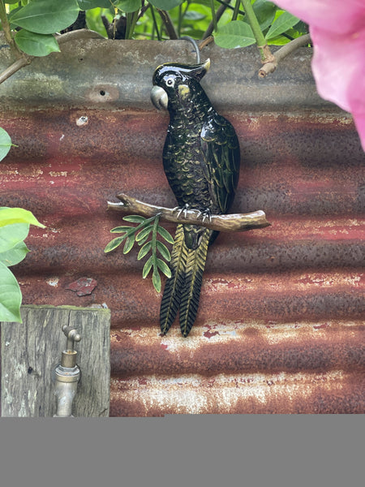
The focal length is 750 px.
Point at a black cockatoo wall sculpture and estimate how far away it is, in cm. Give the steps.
Position in the image: (192, 178)
Edges: (187, 334), (195, 64)
Size in pixels = √((195 - 187)² + (334 - 64)²) = 270 px
True size ≈ 40.0 cm
Distance from the camera = focal length × true size / size in pixels = 750 × 40.0 / 270 = 111.1 cm
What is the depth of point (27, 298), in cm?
111.1
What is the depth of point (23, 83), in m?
1.09
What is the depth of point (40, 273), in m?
1.12
